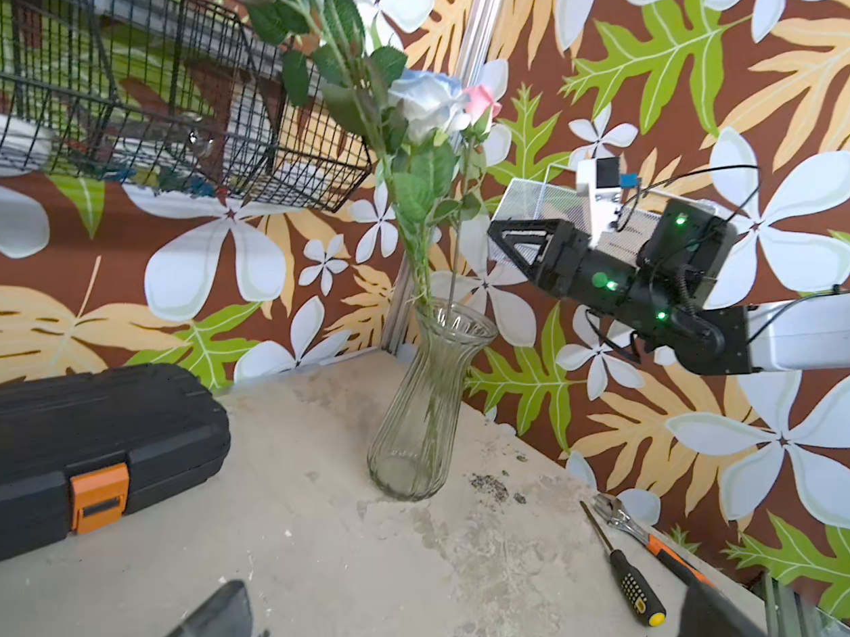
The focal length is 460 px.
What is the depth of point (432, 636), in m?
0.408
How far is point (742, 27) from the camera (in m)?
0.579
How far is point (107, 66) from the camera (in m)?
0.278
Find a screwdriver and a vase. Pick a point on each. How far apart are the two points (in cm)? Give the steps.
Screwdriver: at (647, 608), depth ~ 49.8 cm
Vase: at (412, 445), depth ~ 52.6 cm
Offset across the image ~ 30.7 cm
Depth offset = 52.6 - 49.8 = 2.8 cm
Straight-line distance = sqrt(offset across the image**2 + depth offset**2) = sqrt(30.7**2 + 2.8**2) = 30.8 cm
